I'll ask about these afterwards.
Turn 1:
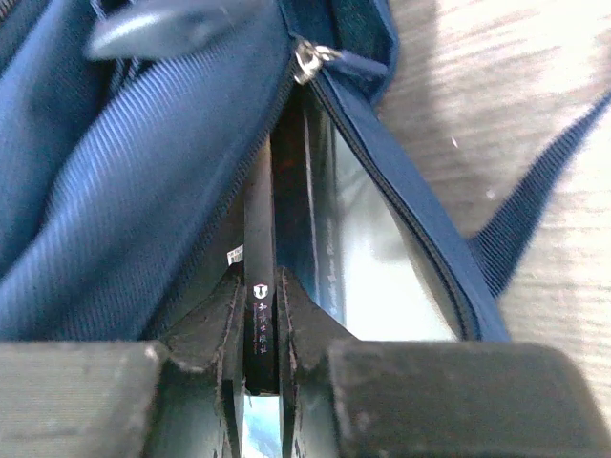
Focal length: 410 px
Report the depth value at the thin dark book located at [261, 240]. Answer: 4.9in.
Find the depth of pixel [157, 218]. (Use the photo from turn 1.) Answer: 3.9in.
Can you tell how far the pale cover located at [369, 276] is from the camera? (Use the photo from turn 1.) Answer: 7.7in.
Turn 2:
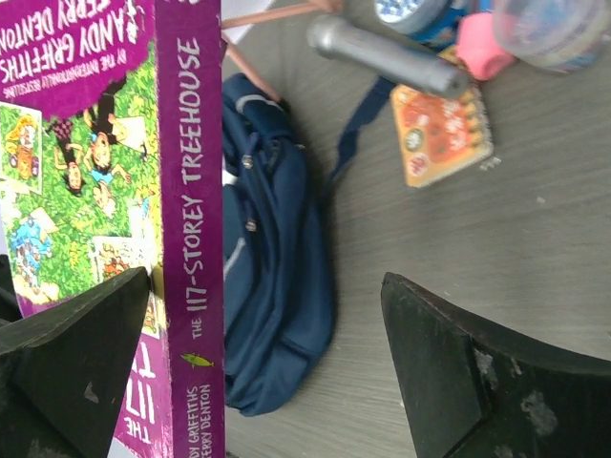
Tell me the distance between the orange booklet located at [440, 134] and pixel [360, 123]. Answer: 4.3in.
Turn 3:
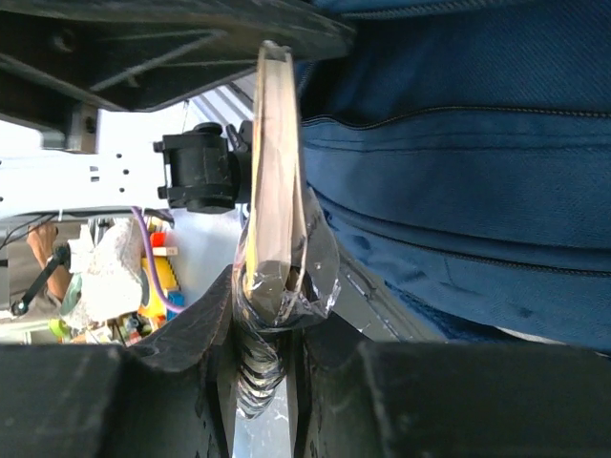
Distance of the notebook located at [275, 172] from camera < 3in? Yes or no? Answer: No.
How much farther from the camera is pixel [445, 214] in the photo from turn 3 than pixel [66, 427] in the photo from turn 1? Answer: 6.0in.
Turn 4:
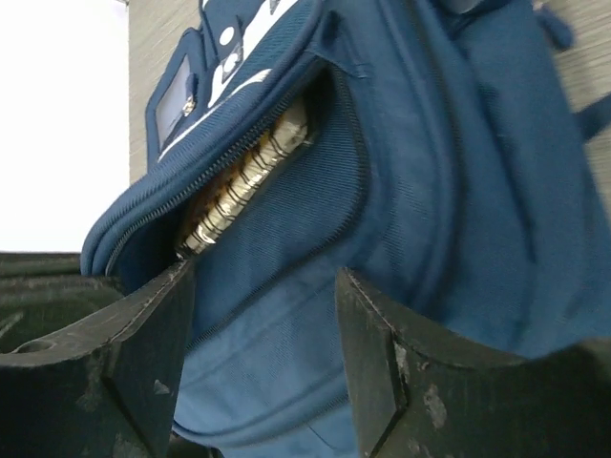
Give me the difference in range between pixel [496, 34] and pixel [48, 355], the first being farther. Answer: 5.4in.
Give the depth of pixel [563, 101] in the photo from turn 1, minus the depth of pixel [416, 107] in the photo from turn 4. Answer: -1.0in.
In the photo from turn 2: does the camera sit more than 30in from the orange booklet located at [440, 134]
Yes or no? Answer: No.
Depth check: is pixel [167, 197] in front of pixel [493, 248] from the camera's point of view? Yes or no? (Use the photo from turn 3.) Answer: No.
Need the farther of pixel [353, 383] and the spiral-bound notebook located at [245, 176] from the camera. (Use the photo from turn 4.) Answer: The spiral-bound notebook located at [245, 176].
